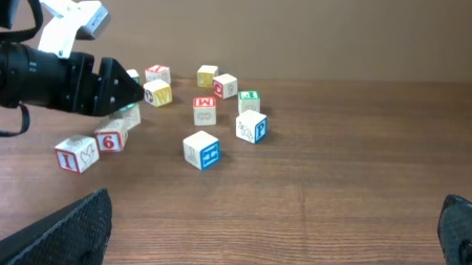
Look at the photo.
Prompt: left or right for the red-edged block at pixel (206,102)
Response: Left

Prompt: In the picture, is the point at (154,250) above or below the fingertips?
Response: Below

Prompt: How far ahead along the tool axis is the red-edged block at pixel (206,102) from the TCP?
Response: 0.359 metres

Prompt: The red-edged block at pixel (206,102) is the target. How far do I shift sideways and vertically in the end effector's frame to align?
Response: 0.101 metres left, 0.151 metres down

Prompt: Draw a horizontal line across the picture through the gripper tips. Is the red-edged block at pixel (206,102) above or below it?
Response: Above

